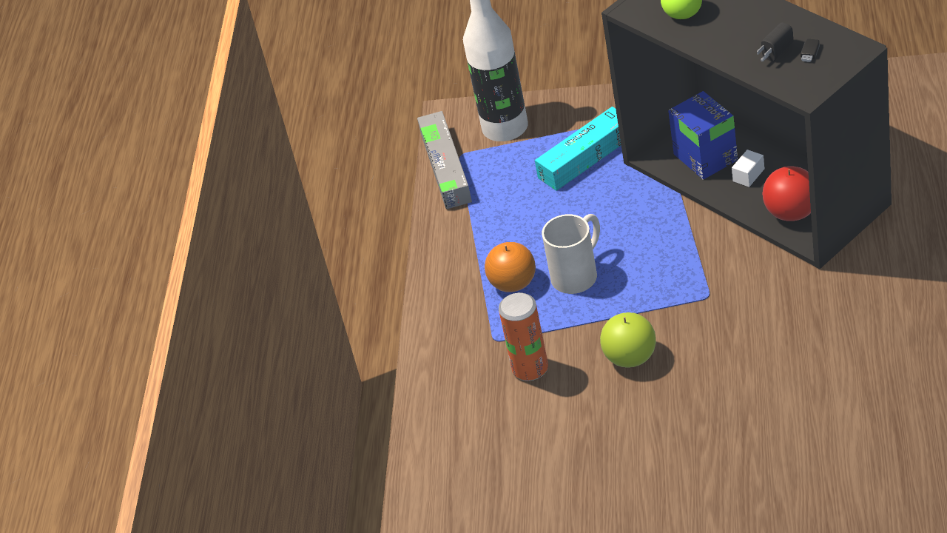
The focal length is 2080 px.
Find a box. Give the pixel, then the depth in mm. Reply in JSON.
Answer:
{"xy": [444, 160], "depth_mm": 3269}

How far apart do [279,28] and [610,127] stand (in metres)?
1.723

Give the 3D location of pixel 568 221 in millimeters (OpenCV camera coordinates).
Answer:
(140, -66, 3057)

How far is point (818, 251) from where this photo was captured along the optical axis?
2.997m

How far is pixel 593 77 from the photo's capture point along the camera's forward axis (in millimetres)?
4504

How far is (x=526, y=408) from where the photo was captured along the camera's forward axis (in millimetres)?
2928

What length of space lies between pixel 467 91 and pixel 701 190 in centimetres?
144.5

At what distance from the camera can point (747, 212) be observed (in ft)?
10.223

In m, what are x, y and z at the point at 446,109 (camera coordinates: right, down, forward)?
(-0.044, -0.257, 3.416)

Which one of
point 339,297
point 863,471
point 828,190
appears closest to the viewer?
point 863,471

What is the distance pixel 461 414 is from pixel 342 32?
198.8 centimetres

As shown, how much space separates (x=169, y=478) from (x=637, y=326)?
2.251 ft

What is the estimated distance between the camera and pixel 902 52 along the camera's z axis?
4399 mm

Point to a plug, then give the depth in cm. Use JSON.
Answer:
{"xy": [809, 49], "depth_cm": 289.4}

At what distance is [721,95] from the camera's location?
10.660 ft

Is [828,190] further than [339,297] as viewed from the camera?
No

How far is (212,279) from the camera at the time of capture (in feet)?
9.815

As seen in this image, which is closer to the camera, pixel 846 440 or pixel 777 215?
pixel 846 440

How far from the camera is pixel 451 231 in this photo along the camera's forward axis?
320.9cm
